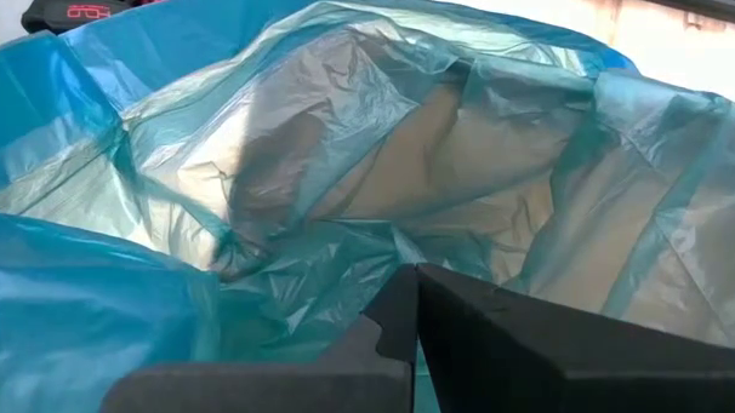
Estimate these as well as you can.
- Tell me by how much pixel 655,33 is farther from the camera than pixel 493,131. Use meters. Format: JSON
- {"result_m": 0.160}
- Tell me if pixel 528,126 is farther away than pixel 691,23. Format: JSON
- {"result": false}
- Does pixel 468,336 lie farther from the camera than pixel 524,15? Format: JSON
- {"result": false}
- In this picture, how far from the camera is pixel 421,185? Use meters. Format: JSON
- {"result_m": 0.267}
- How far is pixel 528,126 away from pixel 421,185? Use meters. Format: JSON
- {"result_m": 0.082}
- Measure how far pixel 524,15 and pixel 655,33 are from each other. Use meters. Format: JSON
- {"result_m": 0.149}
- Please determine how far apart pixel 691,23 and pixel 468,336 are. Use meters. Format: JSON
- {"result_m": 0.552}
